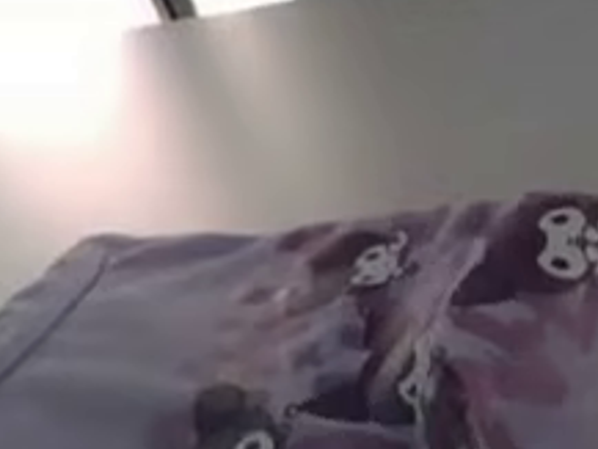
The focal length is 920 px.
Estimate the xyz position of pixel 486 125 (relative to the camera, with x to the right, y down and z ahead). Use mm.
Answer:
(91, -47, 436)

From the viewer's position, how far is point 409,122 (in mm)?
472

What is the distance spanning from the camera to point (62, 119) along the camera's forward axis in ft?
2.31

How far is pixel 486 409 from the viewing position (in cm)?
24.9

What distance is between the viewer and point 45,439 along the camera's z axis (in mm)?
320

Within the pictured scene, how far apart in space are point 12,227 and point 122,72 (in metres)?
0.21

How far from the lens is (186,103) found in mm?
635

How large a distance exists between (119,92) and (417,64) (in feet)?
0.87

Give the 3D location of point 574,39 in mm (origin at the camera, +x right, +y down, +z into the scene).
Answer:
(145, -97, 473)

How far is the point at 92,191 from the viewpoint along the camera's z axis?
0.57 meters

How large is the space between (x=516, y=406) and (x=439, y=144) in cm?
21.1

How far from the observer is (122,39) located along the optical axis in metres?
0.82

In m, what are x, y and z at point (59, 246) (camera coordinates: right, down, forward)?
(-0.128, 0.013, 0.526)

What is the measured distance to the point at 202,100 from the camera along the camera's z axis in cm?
62.3

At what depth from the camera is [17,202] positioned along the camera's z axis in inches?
23.89

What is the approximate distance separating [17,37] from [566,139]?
262.8 cm
